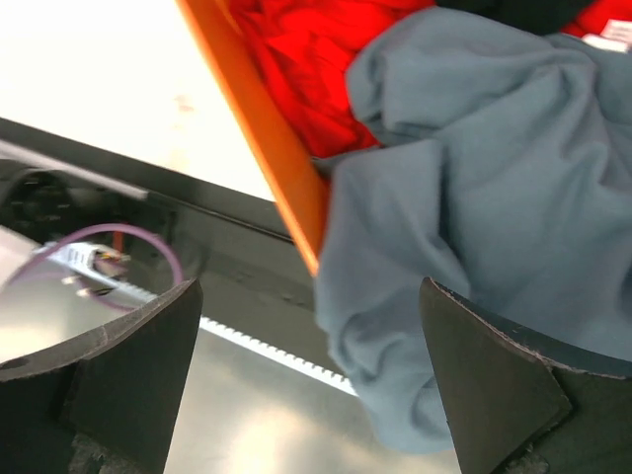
**Question:** Looking at the image, how far left or right of the fingertips is the orange basket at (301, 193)?
**Answer:** left by 0.6 cm

**Question:** Give the lateral move that would center the gripper on the cloth at (497, 193).
**Answer:** right by 11.1 cm

**Question:** How far forward of the tool tip is the cloth at (497, 193), along the tool axis?
**Answer:** 8.6 cm

